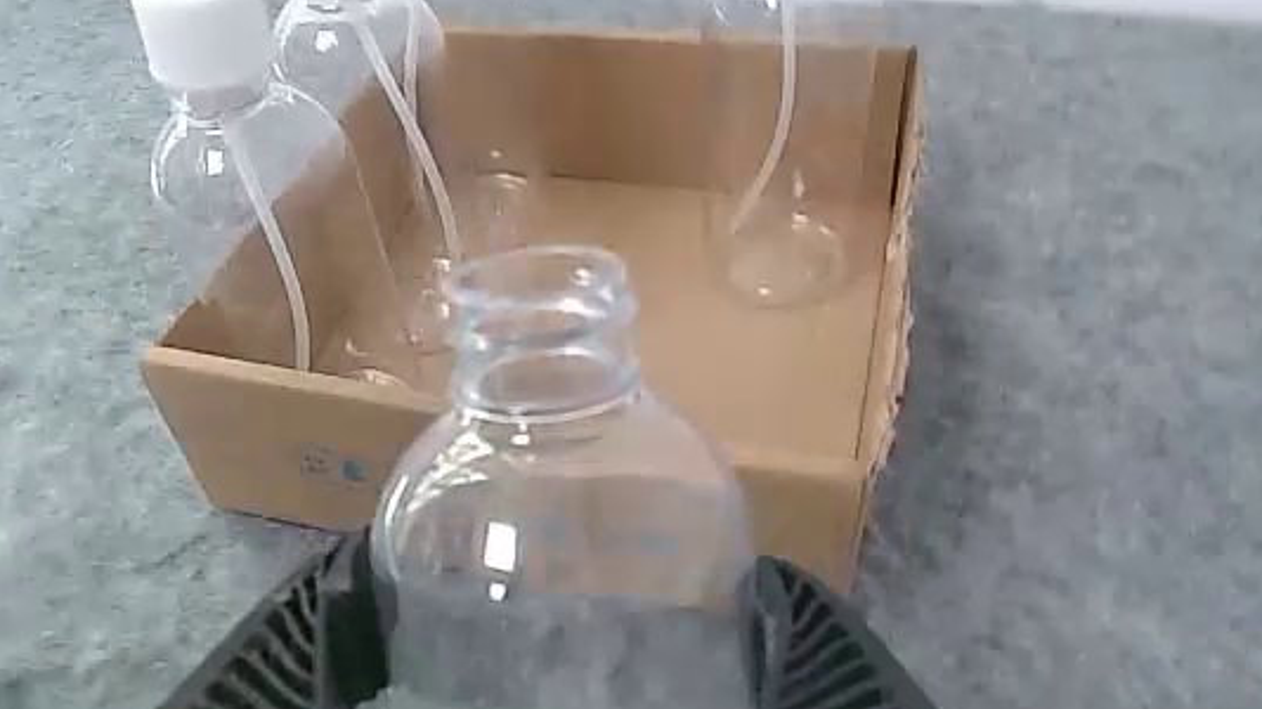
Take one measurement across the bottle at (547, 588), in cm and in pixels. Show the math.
Physical size: about 3.9 cm
Endpoints: (384, 590), (731, 587)
Size in the image = sqrt((731 - 384)^2 + (590 - 587)^2) = 347 px
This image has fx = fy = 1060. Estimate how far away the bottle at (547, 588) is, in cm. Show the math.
Distance = focal length * physical size / size in the image = 1060 * 3.9 / 347 = 11.9 cm
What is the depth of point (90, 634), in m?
0.237
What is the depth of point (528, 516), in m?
0.115
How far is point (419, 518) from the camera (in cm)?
11.7
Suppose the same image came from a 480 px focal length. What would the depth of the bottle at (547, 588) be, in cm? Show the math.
Distance = focal length * physical size / size in the image = 480 * 3.9 / 347 = 5.4 cm
